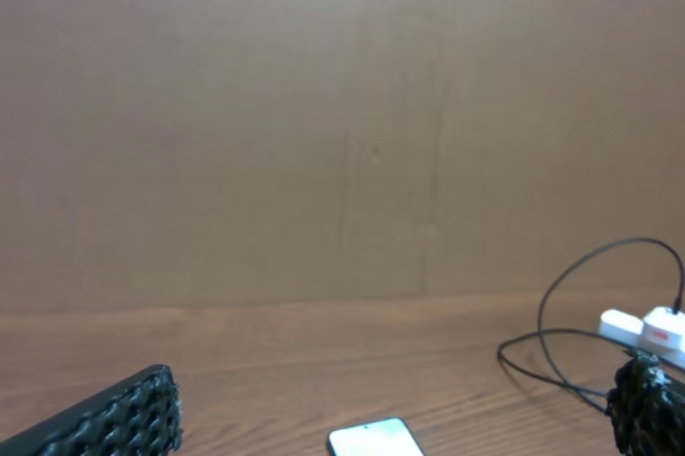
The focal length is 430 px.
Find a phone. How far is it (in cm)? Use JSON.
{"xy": [372, 447], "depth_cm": 37.4}
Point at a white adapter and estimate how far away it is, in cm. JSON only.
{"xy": [655, 334], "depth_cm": 56.9}
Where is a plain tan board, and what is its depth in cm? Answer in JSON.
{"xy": [279, 150], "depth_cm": 59.0}
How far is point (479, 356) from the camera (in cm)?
54.9
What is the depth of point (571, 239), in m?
0.786
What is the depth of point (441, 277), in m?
0.724
